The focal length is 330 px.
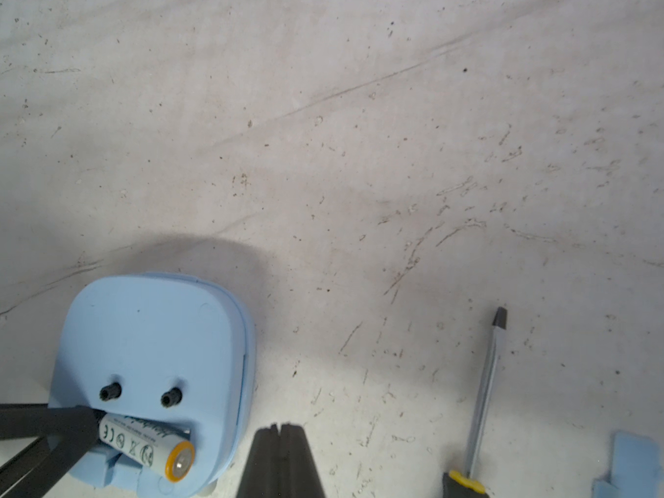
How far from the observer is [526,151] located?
19.3cm

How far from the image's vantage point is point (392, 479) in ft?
0.538

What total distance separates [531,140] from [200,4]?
0.711 ft

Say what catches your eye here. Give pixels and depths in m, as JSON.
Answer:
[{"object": "battery", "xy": [145, 447], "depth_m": 0.124}, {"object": "alarm", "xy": [157, 342], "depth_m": 0.137}]

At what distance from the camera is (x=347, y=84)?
20.1 cm

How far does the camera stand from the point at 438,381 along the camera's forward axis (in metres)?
0.172

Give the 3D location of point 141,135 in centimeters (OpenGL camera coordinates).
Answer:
(-12.4, 6.9, -19.8)

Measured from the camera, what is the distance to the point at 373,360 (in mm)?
174

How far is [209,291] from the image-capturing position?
0.142 m

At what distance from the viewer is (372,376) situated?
17.2cm

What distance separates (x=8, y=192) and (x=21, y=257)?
47mm

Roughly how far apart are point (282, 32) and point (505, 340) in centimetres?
20.6

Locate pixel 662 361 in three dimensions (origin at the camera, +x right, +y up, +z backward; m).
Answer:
(0.145, -0.048, -0.175)

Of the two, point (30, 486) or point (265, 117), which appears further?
point (265, 117)

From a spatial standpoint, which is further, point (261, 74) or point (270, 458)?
point (261, 74)

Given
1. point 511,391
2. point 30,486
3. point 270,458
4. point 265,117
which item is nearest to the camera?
point 270,458

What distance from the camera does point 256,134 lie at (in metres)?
0.196

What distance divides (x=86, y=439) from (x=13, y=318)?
0.373 feet
